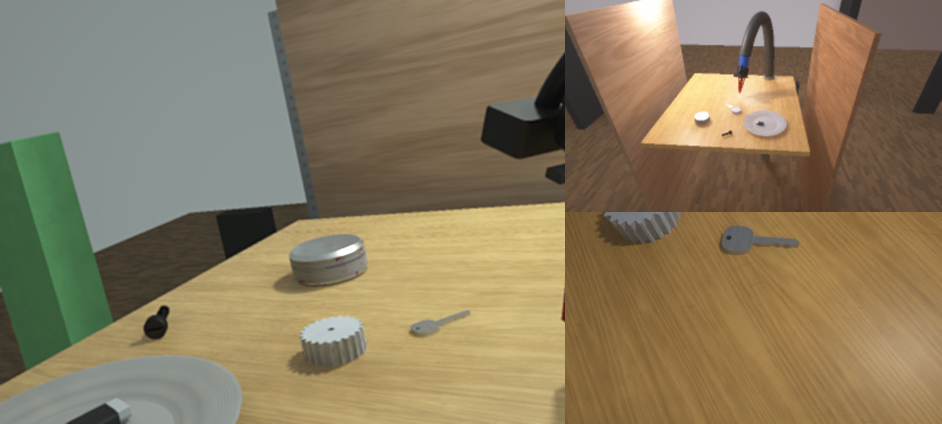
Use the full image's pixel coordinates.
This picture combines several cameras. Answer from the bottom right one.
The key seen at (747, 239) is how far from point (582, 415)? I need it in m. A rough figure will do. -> 0.15 meters
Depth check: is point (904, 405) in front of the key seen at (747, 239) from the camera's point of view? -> Yes
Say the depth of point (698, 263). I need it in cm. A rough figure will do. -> 17 centimeters
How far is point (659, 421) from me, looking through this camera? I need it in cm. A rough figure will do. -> 14 centimeters
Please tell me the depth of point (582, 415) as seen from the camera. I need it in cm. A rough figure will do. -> 14 centimeters
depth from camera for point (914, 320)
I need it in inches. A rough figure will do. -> 6 inches
